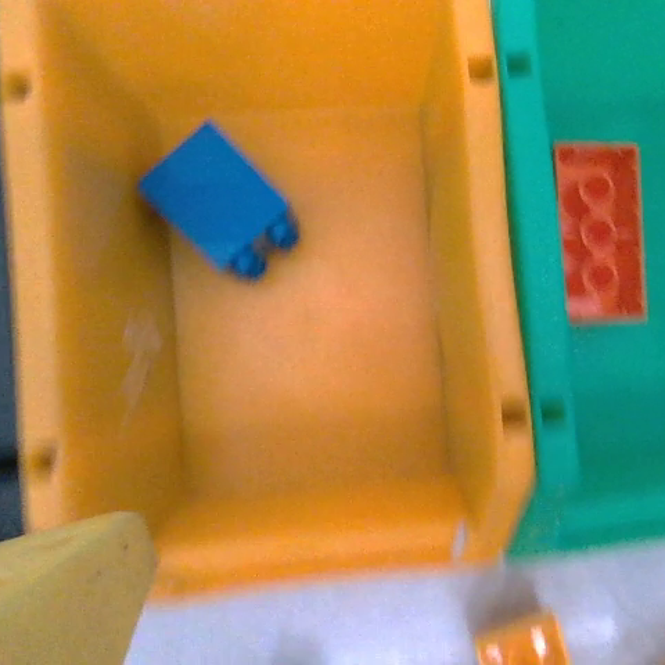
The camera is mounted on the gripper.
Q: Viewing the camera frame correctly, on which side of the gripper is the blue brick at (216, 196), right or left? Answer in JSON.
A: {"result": "left"}
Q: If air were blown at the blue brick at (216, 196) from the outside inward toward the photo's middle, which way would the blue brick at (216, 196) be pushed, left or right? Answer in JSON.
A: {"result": "right"}
